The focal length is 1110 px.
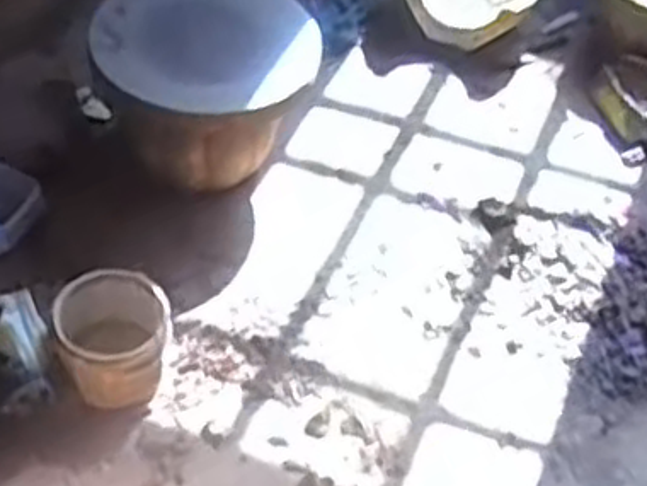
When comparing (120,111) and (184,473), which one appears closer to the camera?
(184,473)

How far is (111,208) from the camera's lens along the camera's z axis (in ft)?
6.387

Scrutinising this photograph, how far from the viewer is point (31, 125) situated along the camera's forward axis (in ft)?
6.624

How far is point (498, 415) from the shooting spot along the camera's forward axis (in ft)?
5.823

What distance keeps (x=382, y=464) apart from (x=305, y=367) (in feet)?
0.669

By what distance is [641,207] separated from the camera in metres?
2.160

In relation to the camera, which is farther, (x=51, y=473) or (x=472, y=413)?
(x=472, y=413)

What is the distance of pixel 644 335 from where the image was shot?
185.8cm

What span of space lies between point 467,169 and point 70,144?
74.7cm

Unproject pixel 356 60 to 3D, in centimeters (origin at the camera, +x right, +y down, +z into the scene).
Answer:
(6.8, -37.6, 231.5)

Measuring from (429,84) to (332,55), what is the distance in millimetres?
210

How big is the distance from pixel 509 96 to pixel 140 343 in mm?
987

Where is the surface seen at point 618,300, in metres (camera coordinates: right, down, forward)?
(0.491, 0.097, 1.895)

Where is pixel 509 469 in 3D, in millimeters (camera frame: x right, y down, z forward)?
(281, 342, 1698)

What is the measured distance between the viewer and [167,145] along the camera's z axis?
6.521ft

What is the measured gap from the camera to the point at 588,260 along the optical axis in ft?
6.430

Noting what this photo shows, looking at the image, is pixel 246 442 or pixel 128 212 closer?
pixel 246 442

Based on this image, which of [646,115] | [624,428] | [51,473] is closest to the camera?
[51,473]

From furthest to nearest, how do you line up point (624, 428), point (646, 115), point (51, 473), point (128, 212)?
point (646, 115) → point (128, 212) → point (624, 428) → point (51, 473)

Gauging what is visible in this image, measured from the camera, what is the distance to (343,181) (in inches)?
81.95

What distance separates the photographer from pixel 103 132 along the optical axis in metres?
2.010

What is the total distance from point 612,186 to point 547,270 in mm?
314

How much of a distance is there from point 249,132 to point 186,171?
14.0cm
